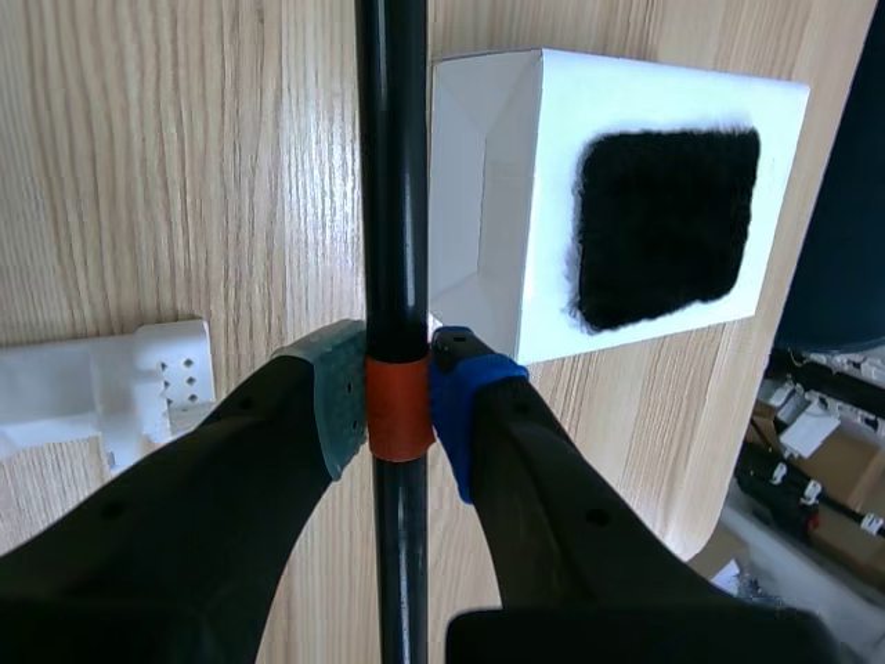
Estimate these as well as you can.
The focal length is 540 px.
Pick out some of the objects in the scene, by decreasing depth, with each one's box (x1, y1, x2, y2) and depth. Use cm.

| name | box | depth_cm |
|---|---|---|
| white plastic bracket | [801, 480, 823, 505] | 142.0 |
| white plastic bracket | [0, 321, 216, 473] | 19.5 |
| white box | [430, 50, 809, 362] | 19.2 |

